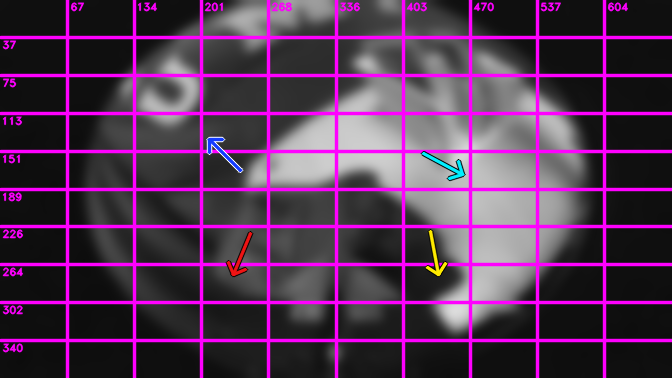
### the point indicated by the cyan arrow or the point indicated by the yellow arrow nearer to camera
the point indicated by the yellow arrow

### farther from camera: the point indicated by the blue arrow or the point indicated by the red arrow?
the point indicated by the blue arrow

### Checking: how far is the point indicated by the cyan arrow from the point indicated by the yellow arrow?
7.0 inches

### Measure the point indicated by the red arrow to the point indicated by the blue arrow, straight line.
22.5 inches

